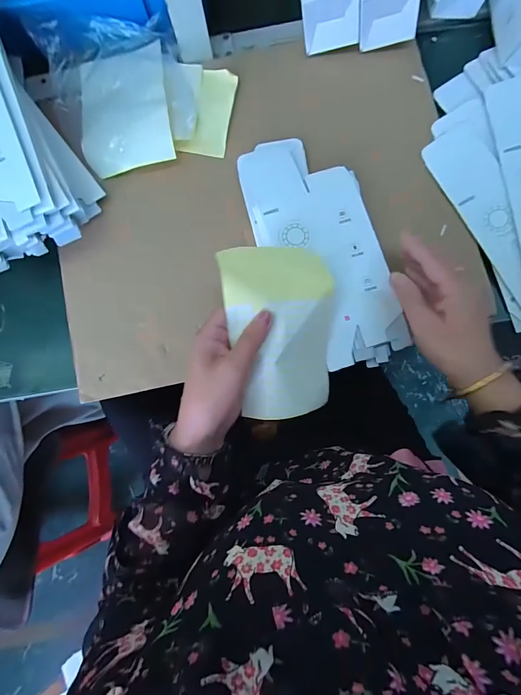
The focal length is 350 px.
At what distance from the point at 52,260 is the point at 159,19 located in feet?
1.147

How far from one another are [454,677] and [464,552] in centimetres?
6.1

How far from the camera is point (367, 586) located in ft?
0.635

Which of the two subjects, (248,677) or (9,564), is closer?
(248,677)

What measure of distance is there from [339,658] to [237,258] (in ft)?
0.983

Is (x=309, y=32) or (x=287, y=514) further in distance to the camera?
(x=309, y=32)

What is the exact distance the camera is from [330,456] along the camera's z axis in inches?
14.15

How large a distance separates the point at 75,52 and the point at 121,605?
634mm

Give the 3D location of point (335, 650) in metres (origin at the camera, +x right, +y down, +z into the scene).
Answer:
(0.033, 0.133, 0.154)

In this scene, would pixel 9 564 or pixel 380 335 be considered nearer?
pixel 380 335

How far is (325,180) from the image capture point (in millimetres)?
415

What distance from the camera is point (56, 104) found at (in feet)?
1.519

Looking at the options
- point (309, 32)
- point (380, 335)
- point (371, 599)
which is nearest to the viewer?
point (371, 599)

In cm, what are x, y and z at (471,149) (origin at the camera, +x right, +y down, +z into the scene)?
(25.3, -23.7, 42.0)

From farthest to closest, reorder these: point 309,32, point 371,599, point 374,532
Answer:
point 309,32
point 374,532
point 371,599

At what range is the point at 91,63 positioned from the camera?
46.0cm

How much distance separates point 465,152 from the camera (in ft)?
1.384

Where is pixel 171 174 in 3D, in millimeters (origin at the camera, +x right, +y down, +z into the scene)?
(-113, -219, 443)

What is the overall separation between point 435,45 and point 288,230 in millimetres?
332

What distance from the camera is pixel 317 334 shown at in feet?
1.273

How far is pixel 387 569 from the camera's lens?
200mm

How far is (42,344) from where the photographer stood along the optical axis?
0.433 metres

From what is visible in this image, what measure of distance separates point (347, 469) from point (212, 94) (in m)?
0.476
